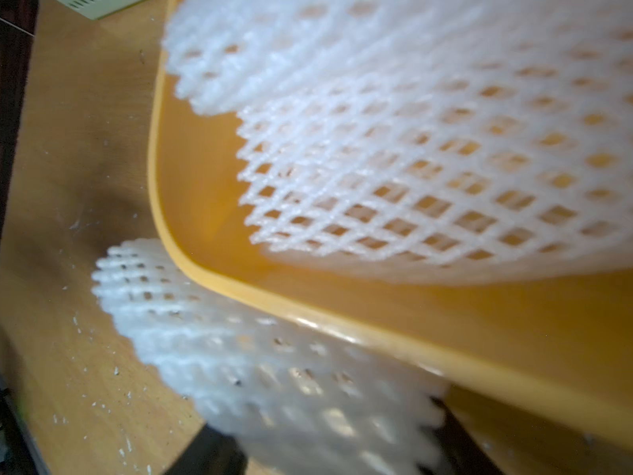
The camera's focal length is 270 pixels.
pixel (264, 87) depth	2.7 inches
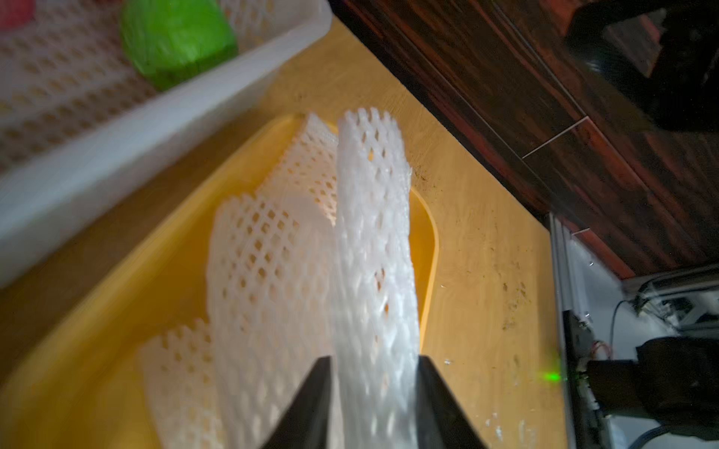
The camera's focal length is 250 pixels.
pixel (469, 146) depth	20.0 inches
